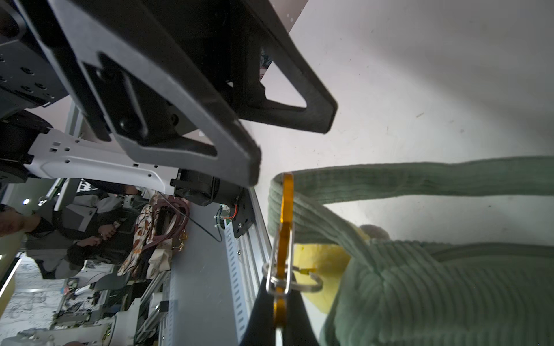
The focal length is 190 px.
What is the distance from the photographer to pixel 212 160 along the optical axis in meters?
0.070

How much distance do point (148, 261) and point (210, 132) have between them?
73.8 cm

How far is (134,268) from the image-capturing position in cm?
61.6

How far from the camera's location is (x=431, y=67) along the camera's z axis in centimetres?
22.4

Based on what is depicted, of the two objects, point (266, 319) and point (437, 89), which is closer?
point (266, 319)

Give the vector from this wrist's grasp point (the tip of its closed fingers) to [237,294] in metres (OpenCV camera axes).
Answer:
(-0.080, 0.176, 0.287)

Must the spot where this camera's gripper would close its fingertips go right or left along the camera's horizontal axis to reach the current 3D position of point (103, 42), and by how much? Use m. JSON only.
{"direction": "left", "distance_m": 0.053}

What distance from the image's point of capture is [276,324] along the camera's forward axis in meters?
0.067

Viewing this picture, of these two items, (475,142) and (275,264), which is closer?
(275,264)

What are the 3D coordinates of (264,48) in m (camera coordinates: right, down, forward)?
(-0.007, -0.057, 0.097)

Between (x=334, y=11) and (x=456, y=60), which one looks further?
(x=334, y=11)

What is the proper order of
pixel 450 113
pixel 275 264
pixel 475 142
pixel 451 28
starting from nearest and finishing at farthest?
pixel 275 264, pixel 475 142, pixel 450 113, pixel 451 28

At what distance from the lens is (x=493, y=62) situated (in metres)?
0.183

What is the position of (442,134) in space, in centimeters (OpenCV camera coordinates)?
(16.8, -3.5, 19.8)

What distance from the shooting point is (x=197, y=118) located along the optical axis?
61mm

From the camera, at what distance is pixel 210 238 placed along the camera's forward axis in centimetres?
53.8

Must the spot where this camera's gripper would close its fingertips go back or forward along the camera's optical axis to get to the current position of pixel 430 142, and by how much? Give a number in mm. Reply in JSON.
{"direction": "forward", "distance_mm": 109}

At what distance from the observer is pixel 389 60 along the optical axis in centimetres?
26.6

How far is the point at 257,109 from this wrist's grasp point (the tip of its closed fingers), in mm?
93

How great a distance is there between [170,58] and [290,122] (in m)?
0.064

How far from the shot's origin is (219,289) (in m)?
0.440

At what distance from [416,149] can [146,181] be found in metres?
0.407

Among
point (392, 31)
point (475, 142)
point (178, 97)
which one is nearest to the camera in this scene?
point (178, 97)

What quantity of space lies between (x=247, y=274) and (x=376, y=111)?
343 mm

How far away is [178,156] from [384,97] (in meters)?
0.269

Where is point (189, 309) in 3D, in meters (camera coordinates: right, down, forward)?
(-0.241, 0.352, 0.529)

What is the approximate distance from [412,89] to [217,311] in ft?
1.676
